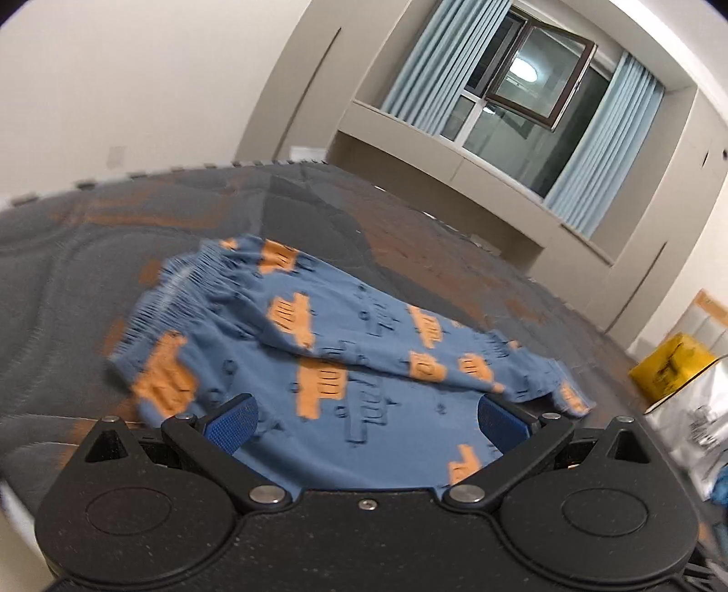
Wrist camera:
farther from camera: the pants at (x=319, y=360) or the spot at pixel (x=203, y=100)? In terms of distance to the camera, between the pants at (x=319, y=360) and the spot at pixel (x=203, y=100) the larger belongs to the spot at pixel (x=203, y=100).
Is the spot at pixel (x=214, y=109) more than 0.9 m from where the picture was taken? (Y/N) Y
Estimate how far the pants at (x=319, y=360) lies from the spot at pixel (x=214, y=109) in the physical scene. A straight line from the spot at pixel (x=214, y=109) to the pants at (x=319, y=360) would be 1.69 m long.
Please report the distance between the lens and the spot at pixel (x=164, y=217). From where the picture was taken, the spot at pixel (x=164, y=217) is about 0.35 m away.
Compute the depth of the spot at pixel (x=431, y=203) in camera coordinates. From the viewpoint of this photo, the spot at pixel (x=431, y=203) is 2.11 m away.
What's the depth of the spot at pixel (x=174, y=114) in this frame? Along the camera's viewing axis, the spot at pixel (x=174, y=114) is 1.13 m out.
